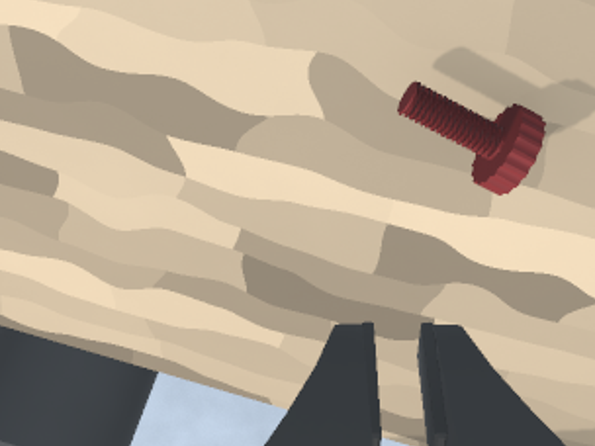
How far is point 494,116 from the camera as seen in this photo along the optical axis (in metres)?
0.200

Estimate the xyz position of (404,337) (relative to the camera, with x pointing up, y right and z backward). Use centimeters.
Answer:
(-3.6, 3.4, -28.8)

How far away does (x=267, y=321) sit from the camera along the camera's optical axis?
0.303 meters

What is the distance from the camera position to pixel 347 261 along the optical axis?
0.857ft

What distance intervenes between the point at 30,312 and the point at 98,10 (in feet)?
0.556

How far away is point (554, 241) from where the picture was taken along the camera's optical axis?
0.754 ft

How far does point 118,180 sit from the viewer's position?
25.8 centimetres

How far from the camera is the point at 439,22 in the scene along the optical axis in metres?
0.182

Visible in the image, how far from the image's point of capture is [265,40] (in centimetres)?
19.9

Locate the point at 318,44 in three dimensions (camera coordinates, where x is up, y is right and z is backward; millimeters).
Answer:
(39, 4, -196)

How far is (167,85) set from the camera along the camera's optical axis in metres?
0.219

